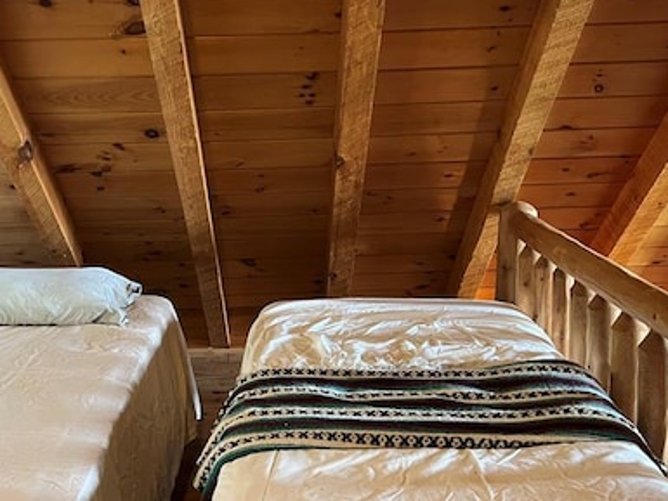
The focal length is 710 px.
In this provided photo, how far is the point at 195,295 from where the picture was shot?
326cm

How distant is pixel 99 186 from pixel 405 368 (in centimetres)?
146

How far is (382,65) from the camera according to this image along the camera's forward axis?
87.0 inches

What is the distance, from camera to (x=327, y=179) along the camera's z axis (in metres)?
2.64

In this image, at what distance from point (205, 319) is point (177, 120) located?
4.50 ft

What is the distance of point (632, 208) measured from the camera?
106 inches

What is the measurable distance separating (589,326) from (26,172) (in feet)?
6.07

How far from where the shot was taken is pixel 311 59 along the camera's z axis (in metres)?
2.18

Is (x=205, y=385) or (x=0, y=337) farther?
(x=205, y=385)

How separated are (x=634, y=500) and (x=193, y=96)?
5.38ft

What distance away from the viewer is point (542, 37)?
6.67ft

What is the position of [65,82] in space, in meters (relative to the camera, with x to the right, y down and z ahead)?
(-0.86, -0.54, 2.19)

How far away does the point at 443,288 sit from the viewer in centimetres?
324

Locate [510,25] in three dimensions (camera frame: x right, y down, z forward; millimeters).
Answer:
(512, -660, 2133)

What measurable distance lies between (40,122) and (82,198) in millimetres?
416

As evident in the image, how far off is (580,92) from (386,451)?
4.87 feet

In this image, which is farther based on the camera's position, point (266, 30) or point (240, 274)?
point (240, 274)

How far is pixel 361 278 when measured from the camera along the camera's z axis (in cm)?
320

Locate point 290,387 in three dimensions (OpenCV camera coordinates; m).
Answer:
(-0.10, 0.31, 1.60)

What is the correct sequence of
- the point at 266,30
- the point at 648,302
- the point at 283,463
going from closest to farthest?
the point at 283,463
the point at 648,302
the point at 266,30

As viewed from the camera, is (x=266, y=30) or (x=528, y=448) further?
(x=266, y=30)

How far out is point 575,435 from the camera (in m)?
1.48

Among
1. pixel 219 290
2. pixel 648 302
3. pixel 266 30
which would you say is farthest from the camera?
pixel 219 290
